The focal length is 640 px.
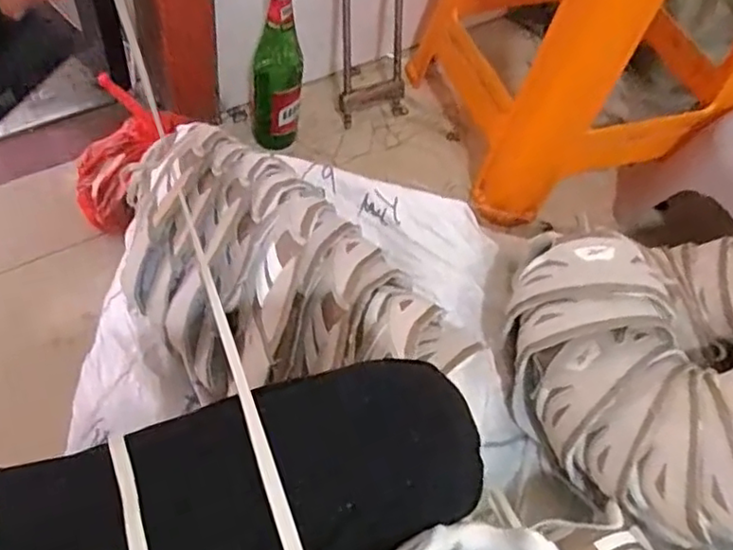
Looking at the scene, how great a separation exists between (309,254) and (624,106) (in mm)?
803

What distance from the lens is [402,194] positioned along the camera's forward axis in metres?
0.773

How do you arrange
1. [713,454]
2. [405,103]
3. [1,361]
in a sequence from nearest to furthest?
1. [713,454]
2. [1,361]
3. [405,103]

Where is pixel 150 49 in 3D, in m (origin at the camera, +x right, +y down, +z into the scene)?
(-0.353, -0.368, 0.980)

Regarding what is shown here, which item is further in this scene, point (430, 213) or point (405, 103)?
point (405, 103)

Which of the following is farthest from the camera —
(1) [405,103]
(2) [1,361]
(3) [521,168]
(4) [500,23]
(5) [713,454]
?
(4) [500,23]

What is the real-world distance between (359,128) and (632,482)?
2.069 ft

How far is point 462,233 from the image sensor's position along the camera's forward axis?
77.8 centimetres

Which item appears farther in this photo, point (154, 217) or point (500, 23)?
point (500, 23)

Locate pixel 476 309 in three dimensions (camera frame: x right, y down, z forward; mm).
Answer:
(124, 37, 756)

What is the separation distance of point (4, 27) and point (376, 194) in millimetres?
478

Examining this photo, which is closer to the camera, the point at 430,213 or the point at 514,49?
the point at 430,213

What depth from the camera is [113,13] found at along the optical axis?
2.978ft

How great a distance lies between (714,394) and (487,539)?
392mm

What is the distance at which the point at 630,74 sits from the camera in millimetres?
1130

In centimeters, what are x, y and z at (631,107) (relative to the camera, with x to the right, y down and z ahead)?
(46.0, -29.8, 115.7)

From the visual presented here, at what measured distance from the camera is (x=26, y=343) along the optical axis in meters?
0.756

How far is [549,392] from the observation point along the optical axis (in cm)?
67.3

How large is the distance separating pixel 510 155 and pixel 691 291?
28.9 cm

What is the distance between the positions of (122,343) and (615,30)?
2.080 ft

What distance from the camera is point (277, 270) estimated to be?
1.974ft

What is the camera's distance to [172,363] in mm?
611

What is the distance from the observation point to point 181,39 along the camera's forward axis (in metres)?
0.977
